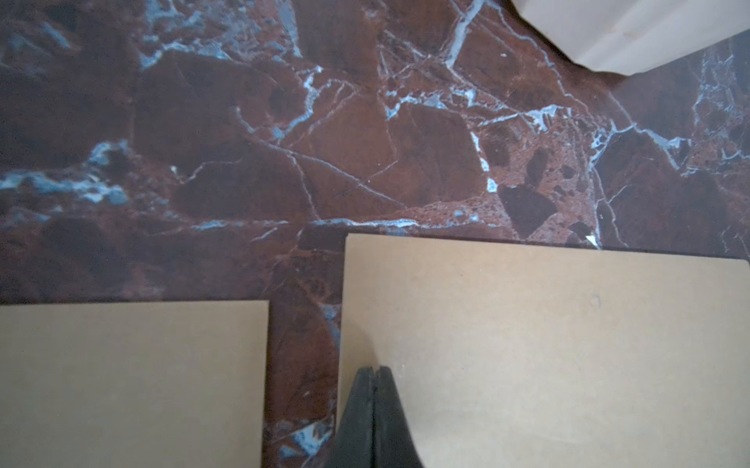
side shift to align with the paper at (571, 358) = right 3.4in
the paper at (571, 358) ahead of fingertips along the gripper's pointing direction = 0.7in
